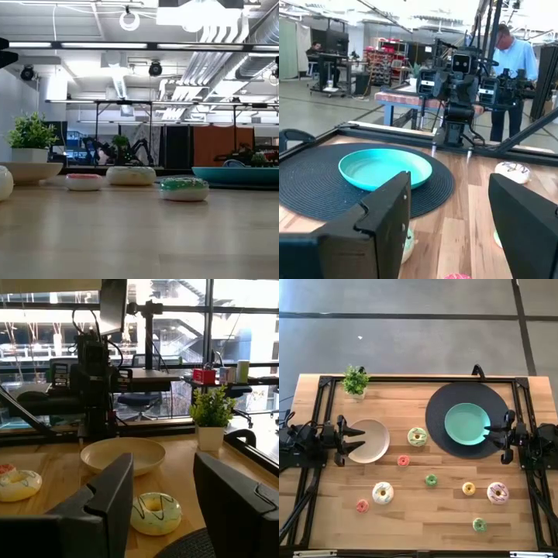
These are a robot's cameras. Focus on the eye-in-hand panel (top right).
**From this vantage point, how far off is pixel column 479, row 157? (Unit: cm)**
75.2

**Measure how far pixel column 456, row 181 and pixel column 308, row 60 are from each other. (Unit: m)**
5.430

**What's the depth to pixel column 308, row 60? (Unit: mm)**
5196

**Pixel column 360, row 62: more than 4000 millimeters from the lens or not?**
yes

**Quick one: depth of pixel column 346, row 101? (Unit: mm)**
4995

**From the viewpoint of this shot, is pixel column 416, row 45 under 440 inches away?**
yes

